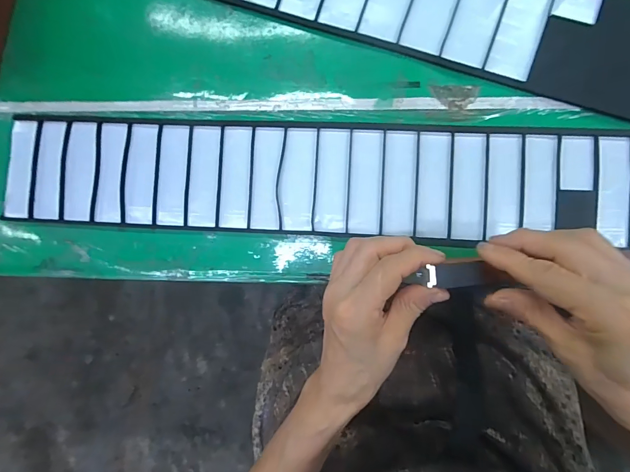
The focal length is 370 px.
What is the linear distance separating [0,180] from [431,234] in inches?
15.57

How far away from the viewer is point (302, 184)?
0.314 meters

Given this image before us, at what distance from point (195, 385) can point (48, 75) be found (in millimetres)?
906

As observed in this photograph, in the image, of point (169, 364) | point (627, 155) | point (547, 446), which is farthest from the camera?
point (169, 364)

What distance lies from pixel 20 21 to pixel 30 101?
0.081 m

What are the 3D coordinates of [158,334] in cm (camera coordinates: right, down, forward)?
(-44.7, 28.1, 109.5)

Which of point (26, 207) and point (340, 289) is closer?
point (340, 289)

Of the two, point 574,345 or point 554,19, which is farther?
point 554,19

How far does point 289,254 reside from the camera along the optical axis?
318 millimetres

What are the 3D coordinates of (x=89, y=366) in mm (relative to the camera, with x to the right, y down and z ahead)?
(-627, 362, 1072)

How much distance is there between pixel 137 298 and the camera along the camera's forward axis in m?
1.078

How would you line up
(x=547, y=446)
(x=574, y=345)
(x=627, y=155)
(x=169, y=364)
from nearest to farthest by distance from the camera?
(x=574, y=345)
(x=627, y=155)
(x=547, y=446)
(x=169, y=364)

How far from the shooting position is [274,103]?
0.321m

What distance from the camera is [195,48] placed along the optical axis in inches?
13.16

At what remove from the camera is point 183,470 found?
41.81 inches

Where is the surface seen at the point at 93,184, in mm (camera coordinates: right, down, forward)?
(-199, -47, 338)

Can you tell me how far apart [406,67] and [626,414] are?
275mm

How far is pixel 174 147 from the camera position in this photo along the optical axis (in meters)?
0.330

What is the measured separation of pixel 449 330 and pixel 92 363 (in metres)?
1.051

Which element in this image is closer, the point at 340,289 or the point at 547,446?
the point at 340,289

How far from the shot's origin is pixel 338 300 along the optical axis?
0.760ft

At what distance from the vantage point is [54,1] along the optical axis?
1.150 ft

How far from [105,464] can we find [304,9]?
1279mm
